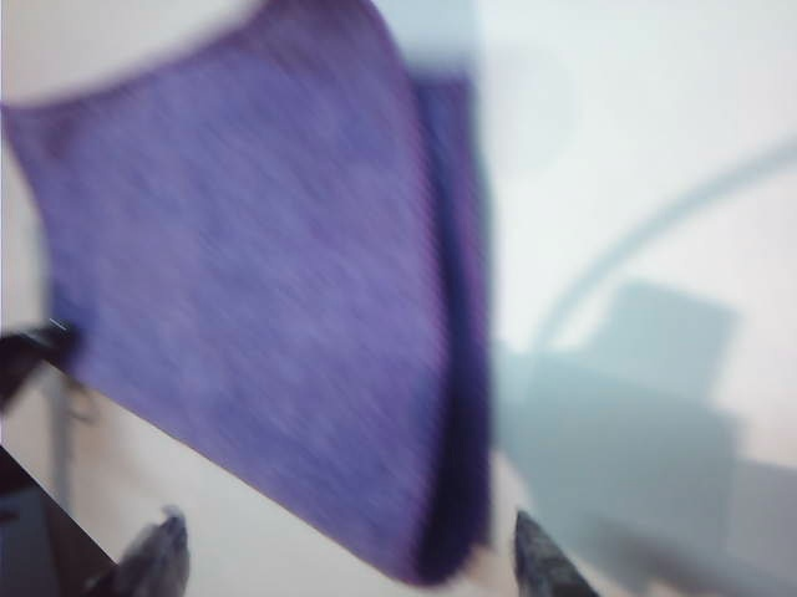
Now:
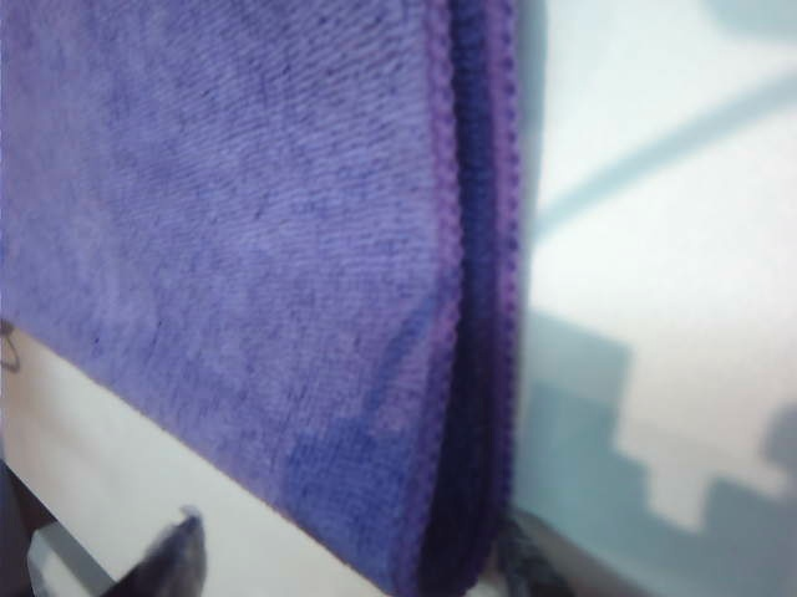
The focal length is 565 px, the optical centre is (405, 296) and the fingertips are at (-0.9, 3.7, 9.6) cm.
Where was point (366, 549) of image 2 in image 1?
[381, 545]
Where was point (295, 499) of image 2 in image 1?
[328, 514]
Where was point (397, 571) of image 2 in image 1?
[403, 561]
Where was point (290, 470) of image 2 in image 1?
[326, 493]
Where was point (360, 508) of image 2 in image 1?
[378, 516]
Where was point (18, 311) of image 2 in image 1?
[106, 381]
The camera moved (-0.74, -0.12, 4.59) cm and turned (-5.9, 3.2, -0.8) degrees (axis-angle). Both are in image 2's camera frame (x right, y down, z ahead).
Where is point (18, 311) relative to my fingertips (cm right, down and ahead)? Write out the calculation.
Match in image 1: (106, 381)
Lens distortion: small
With the camera's turn undone = (106, 381) rotated by (5.9, -3.2, 0.8) degrees = (67, 319)
Shift in x = 67 - 18 = 49 px
Pixels from centre = 67 - 405 = -338 px
Depth = (focal length * move right - pixels from centre * move ahead) / shift = (565 * (-0.74) - (-338) * 4.59) / 49 = (-418.1 - (-1551.42)) / 49 = 1133.32 / 49 = 23.1 cm
Right of the camera = (x - centre x) * depth / focal length = (18 - 405) * 23.1 / 565 = -15.8 cm
Down from the camera = (y - centre y) * depth / focal length = (311 - 296) * 23.1 / 565 = 0.6 cm
Offset = (right, down, depth) - fingertips = (-15.8, 0.6, 23.1) - (-0.9, 3.7, 9.6) = (-14.9, -3.1, 13.5) cm
Would closing now pinch that exact spot? no
